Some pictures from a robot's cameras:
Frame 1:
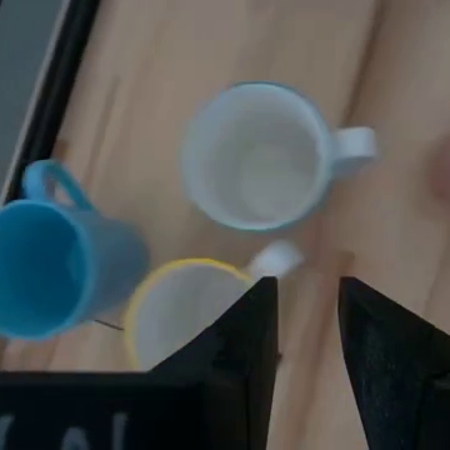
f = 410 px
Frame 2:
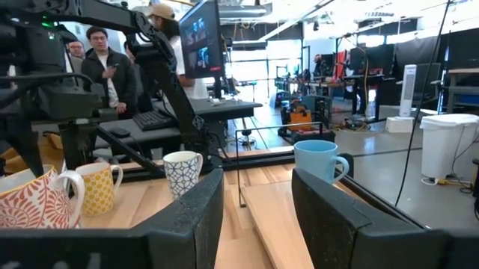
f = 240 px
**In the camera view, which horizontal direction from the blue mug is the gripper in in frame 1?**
right

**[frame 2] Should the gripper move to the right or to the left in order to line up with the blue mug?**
right

